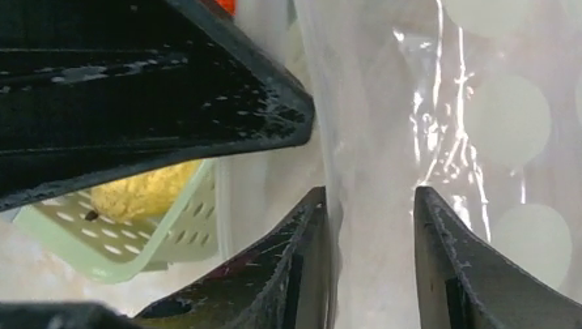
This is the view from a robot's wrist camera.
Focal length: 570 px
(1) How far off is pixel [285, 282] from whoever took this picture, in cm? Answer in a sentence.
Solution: Along the camera's viewing axis, pixel [285, 282] is 9.2 centimetres out.
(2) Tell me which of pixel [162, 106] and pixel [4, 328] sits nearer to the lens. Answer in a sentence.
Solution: Out of pixel [162, 106] and pixel [4, 328], closest to the camera is pixel [4, 328].
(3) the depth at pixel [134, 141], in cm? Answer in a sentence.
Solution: The range from the camera to pixel [134, 141] is 12.4 centimetres.
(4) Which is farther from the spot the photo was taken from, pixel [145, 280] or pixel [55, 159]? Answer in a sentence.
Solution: In this photo, of pixel [145, 280] and pixel [55, 159], the more distant one is pixel [145, 280].
